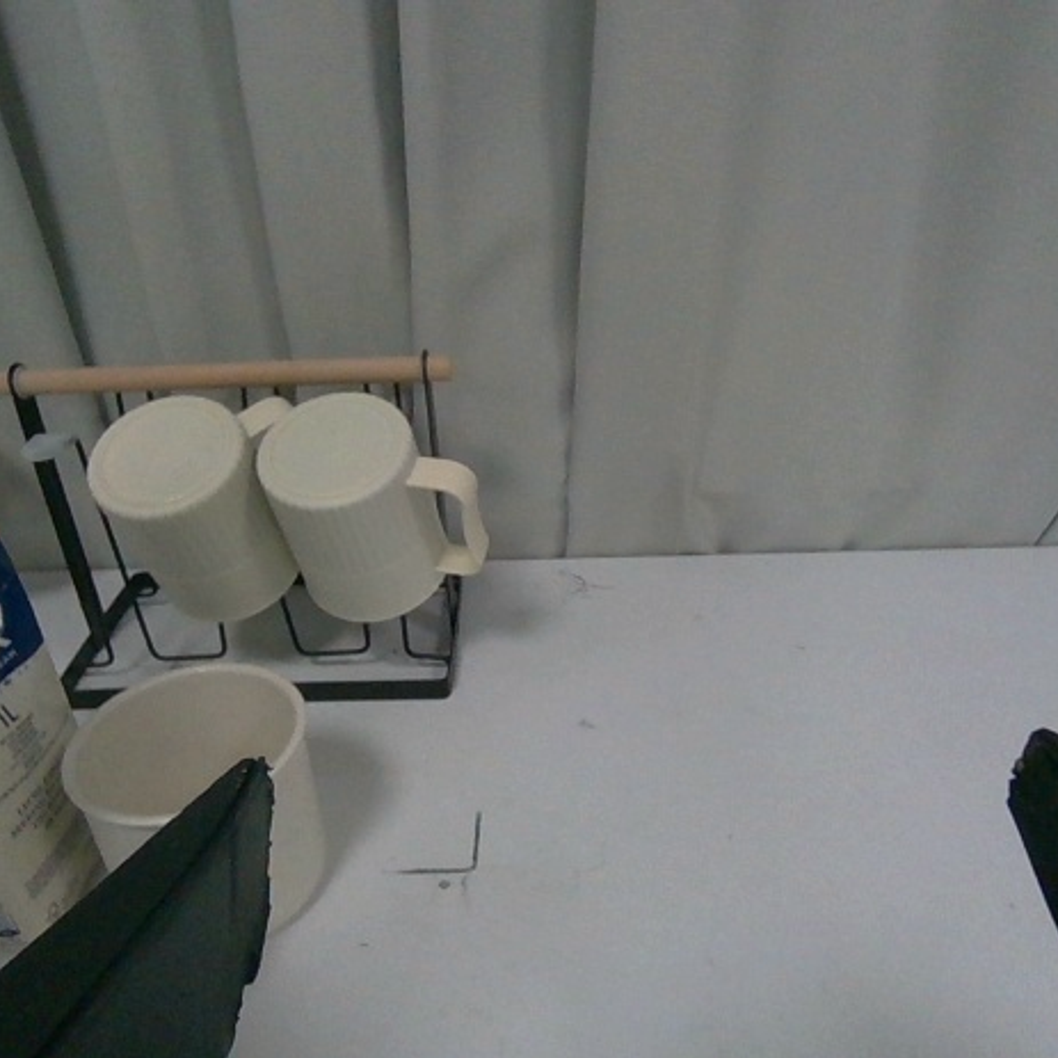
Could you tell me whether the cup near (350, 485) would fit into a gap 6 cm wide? no
